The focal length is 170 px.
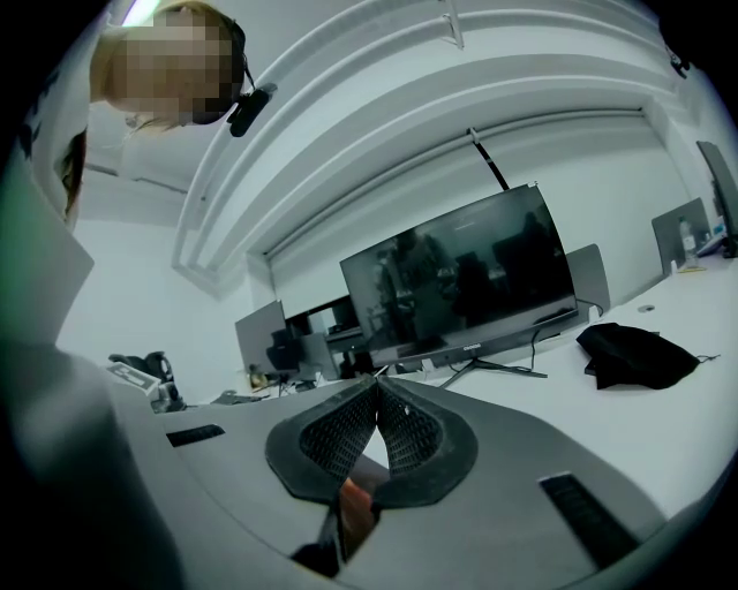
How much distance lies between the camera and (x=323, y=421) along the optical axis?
0.209 ft

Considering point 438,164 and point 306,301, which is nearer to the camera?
point 438,164

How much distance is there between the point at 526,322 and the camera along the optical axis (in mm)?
348

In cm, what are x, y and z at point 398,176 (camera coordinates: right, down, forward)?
(12.7, -66.7, 87.4)

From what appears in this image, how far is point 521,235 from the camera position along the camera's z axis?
0.337m

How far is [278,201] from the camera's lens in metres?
1.047

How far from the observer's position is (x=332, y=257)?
1.081m

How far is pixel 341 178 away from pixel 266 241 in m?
0.778

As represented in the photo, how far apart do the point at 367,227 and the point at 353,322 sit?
602mm

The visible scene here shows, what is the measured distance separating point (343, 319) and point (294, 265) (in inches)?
21.94

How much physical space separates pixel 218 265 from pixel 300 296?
3.965 ft

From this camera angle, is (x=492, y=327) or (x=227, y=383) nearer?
(x=492, y=327)

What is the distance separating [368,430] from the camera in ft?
0.298

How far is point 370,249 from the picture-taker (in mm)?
502

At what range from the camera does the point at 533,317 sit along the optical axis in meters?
0.340

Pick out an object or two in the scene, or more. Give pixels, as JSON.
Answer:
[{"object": "mat", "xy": [355, 501]}]

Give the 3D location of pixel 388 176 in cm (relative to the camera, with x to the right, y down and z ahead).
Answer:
(6.8, -66.6, 87.6)

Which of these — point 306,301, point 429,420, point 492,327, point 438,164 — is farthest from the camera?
point 306,301
